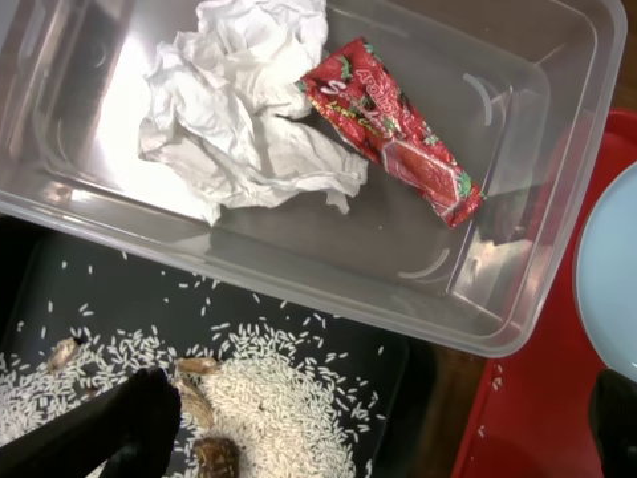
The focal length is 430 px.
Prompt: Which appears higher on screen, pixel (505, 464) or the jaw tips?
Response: The jaw tips are higher in the photo.

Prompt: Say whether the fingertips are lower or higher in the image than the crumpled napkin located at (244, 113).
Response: In the image, the fingertips appear lower than the crumpled napkin located at (244, 113).

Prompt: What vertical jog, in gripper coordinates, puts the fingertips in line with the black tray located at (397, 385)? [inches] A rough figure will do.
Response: It's 6 in down in the gripper's frame.

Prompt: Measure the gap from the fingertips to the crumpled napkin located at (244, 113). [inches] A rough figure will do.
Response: The gap is 8 in.

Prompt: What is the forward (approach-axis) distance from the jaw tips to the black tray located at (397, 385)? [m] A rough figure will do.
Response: Something like 0.15 m.

